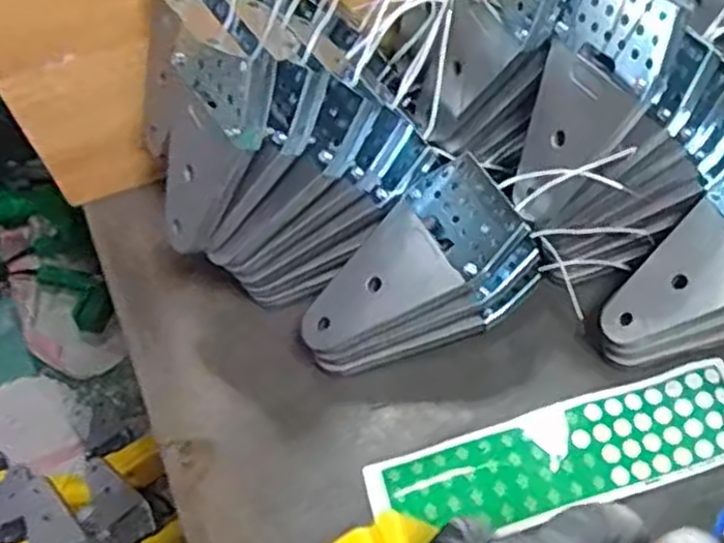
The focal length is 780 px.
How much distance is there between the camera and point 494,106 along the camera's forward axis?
0.453 meters

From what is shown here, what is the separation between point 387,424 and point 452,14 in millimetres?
237

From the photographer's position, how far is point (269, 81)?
14.53 inches

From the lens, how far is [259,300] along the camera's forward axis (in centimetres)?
49.5

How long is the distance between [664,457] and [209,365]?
271mm

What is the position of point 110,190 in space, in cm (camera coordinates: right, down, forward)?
(-16.6, -5.4, 56.8)

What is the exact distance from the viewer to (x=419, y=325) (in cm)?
44.3

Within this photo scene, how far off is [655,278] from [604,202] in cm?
5.3

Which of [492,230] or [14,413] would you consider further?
[14,413]

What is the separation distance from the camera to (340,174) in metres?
0.419

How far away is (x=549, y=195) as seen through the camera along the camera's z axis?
41.2 cm

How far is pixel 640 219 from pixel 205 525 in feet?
0.987

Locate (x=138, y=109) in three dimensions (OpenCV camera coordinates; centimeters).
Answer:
(-13.7, -10.2, 52.6)

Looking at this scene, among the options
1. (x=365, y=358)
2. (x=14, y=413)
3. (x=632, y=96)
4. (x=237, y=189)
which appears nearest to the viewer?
(x=632, y=96)

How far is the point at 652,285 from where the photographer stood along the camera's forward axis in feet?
1.396

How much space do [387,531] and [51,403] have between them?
1.183 m

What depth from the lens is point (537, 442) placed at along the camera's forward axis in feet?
1.398

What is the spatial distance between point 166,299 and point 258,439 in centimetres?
11.5

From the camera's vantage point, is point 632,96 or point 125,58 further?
point 125,58

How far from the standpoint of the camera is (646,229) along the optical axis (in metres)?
0.456

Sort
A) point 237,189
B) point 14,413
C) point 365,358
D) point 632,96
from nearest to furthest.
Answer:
point 632,96, point 237,189, point 365,358, point 14,413

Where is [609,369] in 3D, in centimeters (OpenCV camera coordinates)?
(15.0, 6.0, 45.1)
